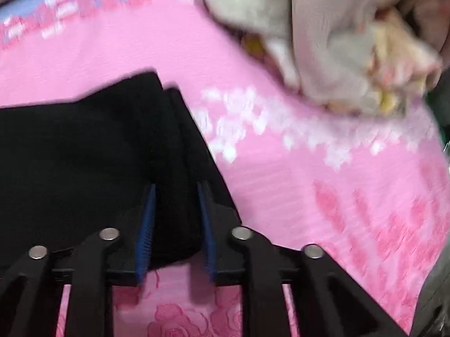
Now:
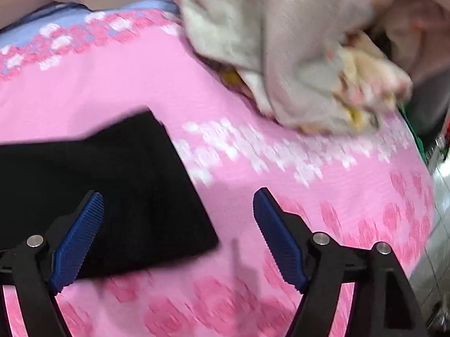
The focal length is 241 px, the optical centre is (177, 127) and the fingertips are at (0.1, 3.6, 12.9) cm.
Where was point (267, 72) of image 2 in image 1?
[294, 40]
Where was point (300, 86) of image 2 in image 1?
[331, 59]
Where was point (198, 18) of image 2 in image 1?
out of view
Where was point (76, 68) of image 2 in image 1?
[81, 35]
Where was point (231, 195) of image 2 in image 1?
[258, 175]
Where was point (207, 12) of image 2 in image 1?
out of view
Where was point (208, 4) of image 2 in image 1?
out of view
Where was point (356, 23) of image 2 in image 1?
out of view
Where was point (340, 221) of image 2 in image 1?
[373, 212]
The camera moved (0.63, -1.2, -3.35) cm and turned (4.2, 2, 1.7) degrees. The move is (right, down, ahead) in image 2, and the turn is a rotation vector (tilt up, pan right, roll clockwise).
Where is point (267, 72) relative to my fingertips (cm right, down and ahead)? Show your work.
Same point in image 1: (294, 40)
Lens distortion: too large to triangulate
Depth by eye ≈ 23.4 cm
Right of the camera ≈ 9.4 cm
Down from the camera ≈ -5.8 cm
From the fingertips = (right, down, depth) - fingertips = (9.4, -5.8, 23.4) - (0.1, 3.6, 12.9) = (9.3, -9.4, 10.5) cm
Would the fingertips close on that exact spot? no
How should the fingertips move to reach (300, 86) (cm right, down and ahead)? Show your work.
Same point in image 1: (331, 59)
Lens distortion: too large to triangulate
Depth by eye ≈ 21.8 cm
Right of the camera ≈ 12.5 cm
Down from the camera ≈ -4.2 cm
From the fingertips = (right, down, depth) - fingertips = (12.5, -4.2, 21.8) - (0.1, 3.6, 12.9) = (12.4, -7.8, 8.9) cm
Would the fingertips close on that exact spot? no
